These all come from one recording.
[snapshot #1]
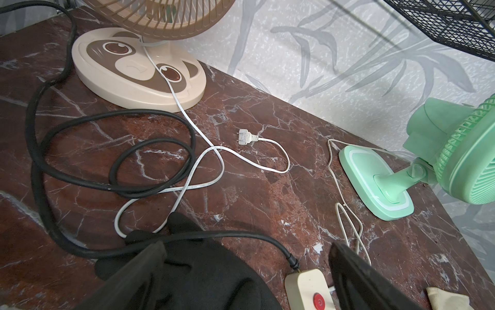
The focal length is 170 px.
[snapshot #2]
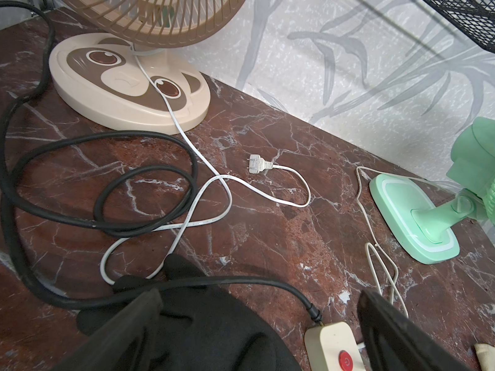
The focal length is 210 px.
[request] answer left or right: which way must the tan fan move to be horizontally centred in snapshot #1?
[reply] right
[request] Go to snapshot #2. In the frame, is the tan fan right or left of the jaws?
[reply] left
